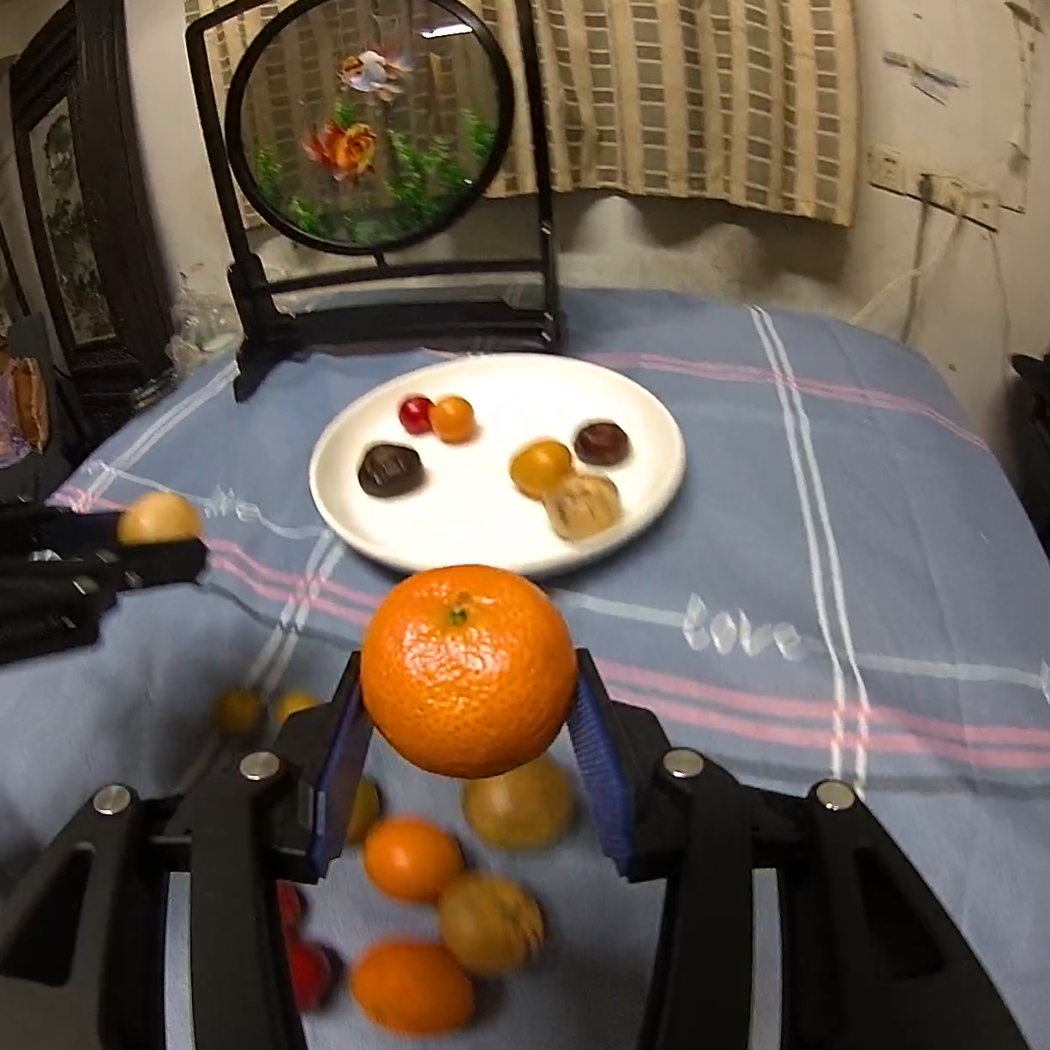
Which horizontal direction in the frame leads the blue cloth at (845, 600) to the large round orange at (469, 658)?
[A] right
[B] left
Answer: [B] left
For the brown fruit at (488, 917) to reach the blue cloth at (845, 600), which vertical direction in the image does it need to move?
[A] up
[B] down
Answer: [A] up
In terms of the image's left and right, which way does the blue cloth at (845, 600) go to reach the brown fruit at (488, 917)?
[A] right
[B] left
Answer: [B] left
If the large round orange at (469, 658) were pushed to the brown fruit at (488, 917), would it move closer to the viewer or farther from the viewer?
[A] closer
[B] farther
Answer: [B] farther
